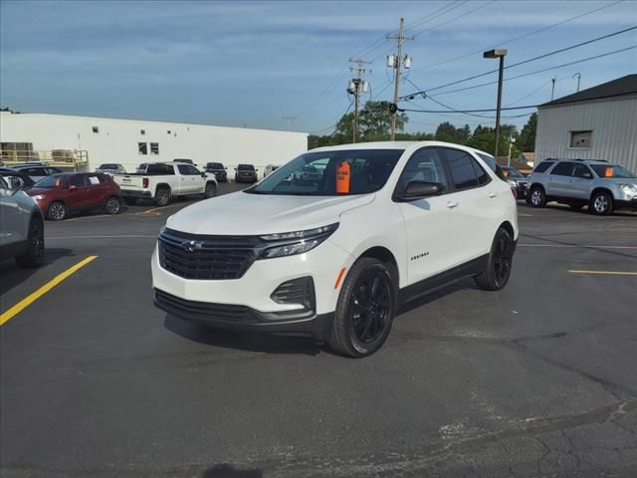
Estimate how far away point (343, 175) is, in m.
4.68
